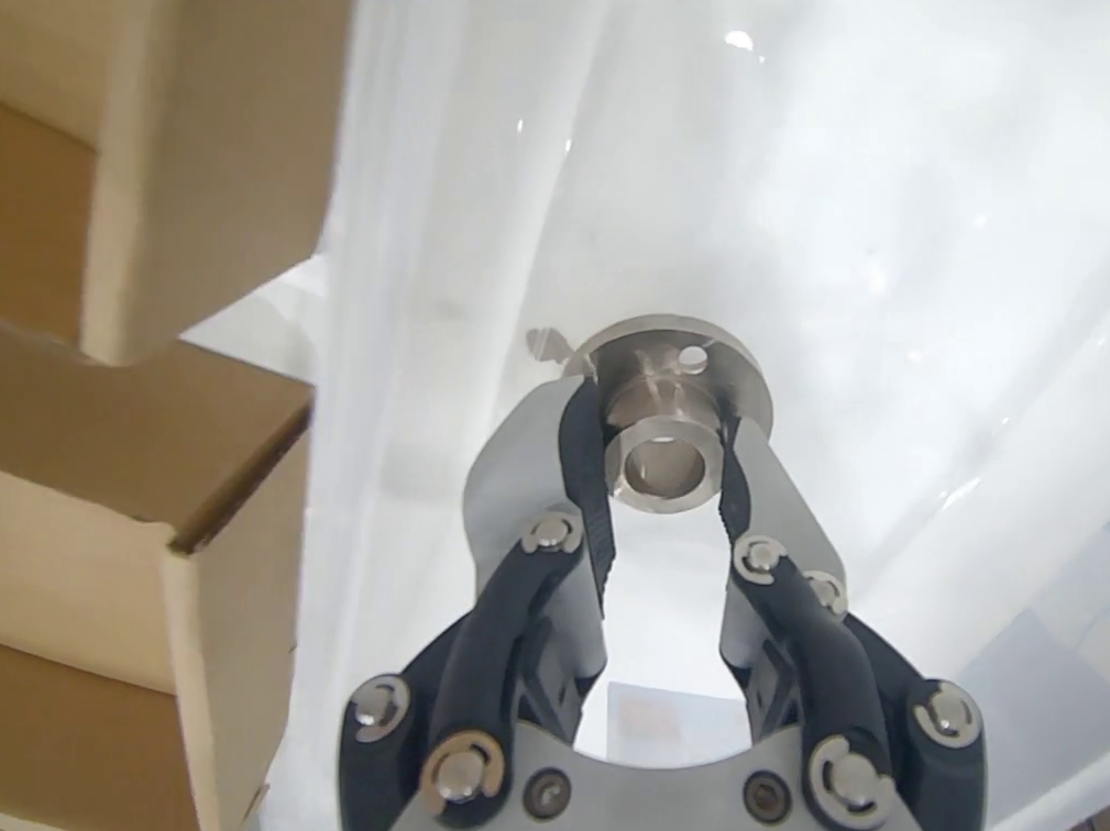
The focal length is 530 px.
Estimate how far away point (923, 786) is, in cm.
6.2
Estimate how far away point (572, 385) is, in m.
0.128
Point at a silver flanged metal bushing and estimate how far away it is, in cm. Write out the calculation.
Position in the image: (662, 372)
Endpoints: (644, 318), (710, 496)
Size in pixels = √((710 - 644)² + (496 - 318)²) = 190 px
Actual size ≈ 5.1 cm
Distance from the camera = focal length × actual size / size in pixels = 530 × 5.1 / 190 = 14.2 cm
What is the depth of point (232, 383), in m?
0.142
